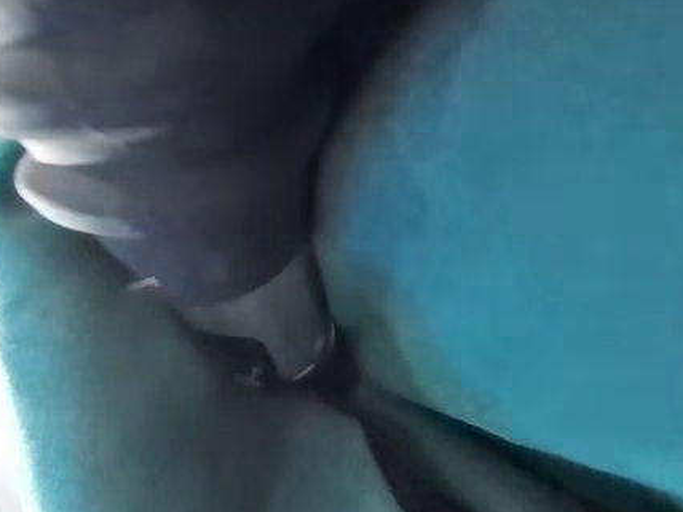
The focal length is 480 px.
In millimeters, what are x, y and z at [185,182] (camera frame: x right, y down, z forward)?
(-22, -10, 66)

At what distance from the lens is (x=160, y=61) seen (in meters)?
0.055

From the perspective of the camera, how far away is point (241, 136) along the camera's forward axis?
0.066 m

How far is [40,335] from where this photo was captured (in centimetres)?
6.7

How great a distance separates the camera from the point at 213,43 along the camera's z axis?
0.182ft

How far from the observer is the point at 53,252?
0.071 meters

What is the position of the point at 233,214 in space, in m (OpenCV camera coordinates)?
(-0.015, -0.006, 0.068)

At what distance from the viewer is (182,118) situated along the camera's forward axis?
0.199 ft

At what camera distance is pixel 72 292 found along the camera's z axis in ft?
0.229

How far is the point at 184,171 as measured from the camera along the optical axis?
6.6cm

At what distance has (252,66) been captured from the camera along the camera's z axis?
2.38 inches

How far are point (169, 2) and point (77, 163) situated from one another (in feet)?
0.088

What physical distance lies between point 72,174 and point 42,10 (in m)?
0.023

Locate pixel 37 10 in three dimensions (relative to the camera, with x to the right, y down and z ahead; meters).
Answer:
(-0.032, -0.026, 0.049)
